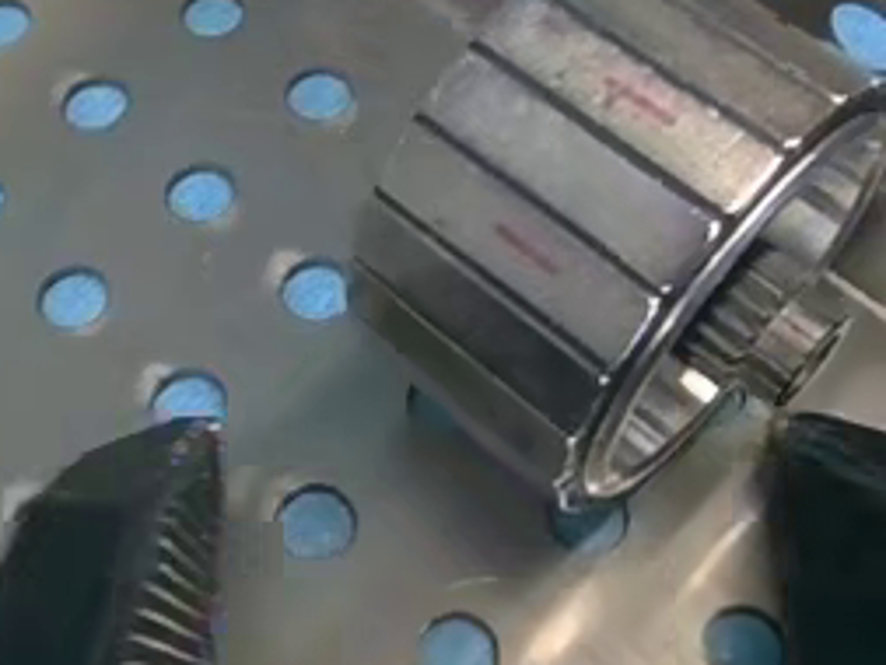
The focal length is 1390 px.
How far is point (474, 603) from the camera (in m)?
0.102
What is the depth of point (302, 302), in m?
0.116
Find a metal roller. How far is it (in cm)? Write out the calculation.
Position in the image: (614, 201)
Opposite edges: (467, 426), (783, 24)
Size in the image = √((783 − 467)² + (426 − 24)²) = 511 px
Real size ≈ 3.4 cm
Distance = focal length × real size / size in the image = 1390 × 3.4 / 511 = 9.2 cm
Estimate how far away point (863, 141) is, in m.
0.095
